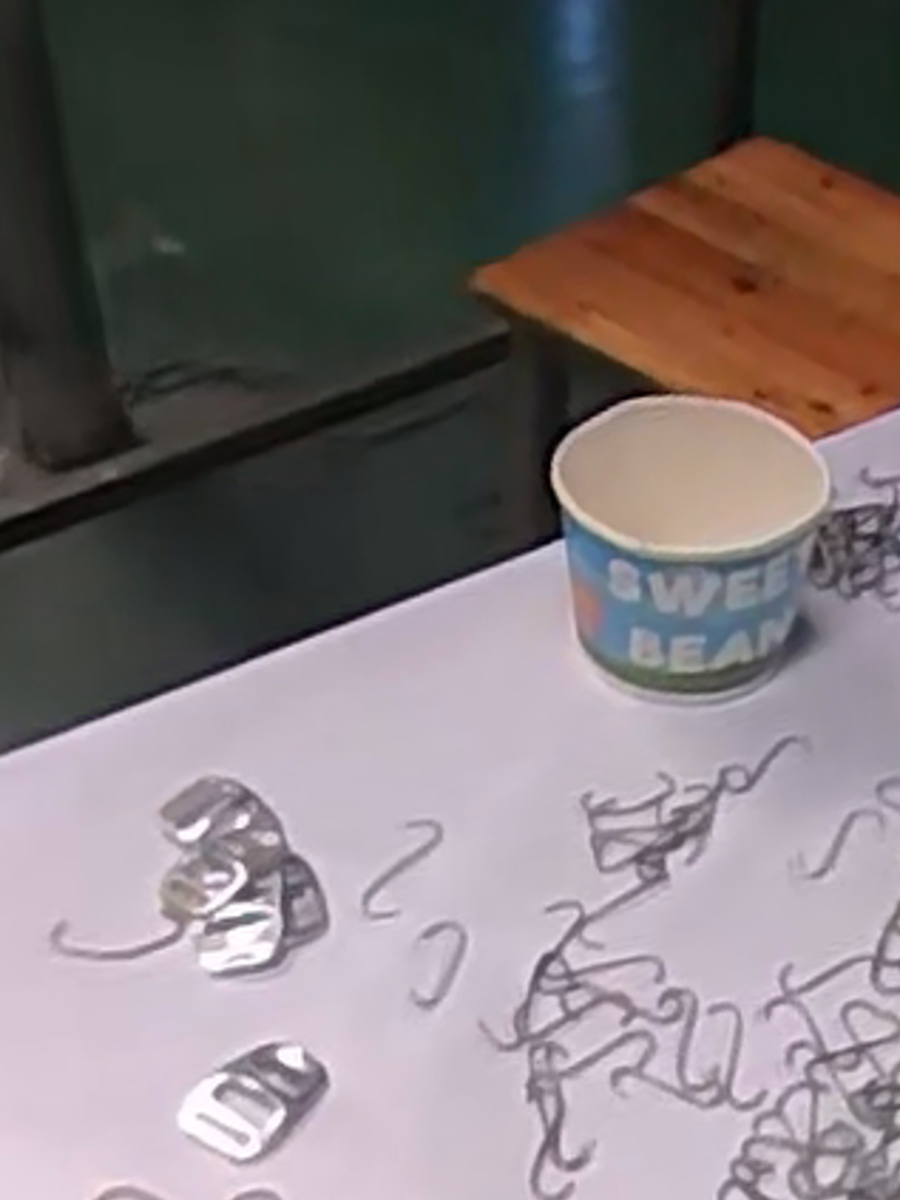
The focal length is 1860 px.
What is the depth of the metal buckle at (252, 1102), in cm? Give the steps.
Endpoints: (204, 1148), (306, 1047)
True size ~ 4.1 cm
Size in pixels = sqrt((306 - 204)**2 + (1148 - 1047)**2) = 144 px
Depth = focal length * true size / size in pixels = 1860 * 4.1 / 144 = 53.0 cm
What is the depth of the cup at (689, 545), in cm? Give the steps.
Endpoints: (681, 394), (681, 698)
True size ~ 11.0 cm
Size in pixels = 698 - 394 = 304 px
Depth = focal length * true size / size in pixels = 1860 * 11.0 / 304 = 67.3 cm
